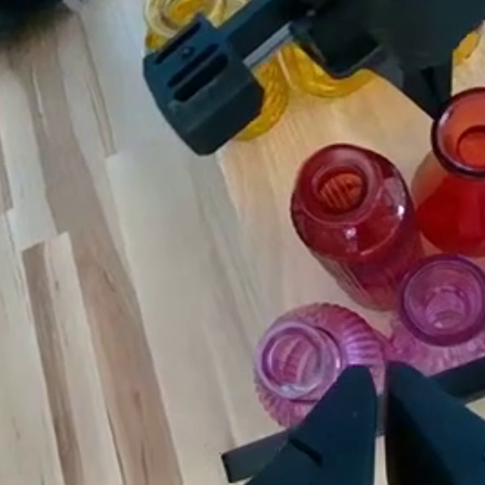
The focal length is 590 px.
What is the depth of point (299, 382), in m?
0.227
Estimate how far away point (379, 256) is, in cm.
24.6
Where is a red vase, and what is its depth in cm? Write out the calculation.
Position in the image: (353, 218)
Edges: (318, 260), (404, 185)
Size in the image = √((404 - 318)² + (260 - 185)²) = 114 px
True size ≈ 4.7 cm
Distance = focal length × true size / size in the image = 590 × 4.7 / 114 = 24.3 cm
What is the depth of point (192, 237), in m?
0.438
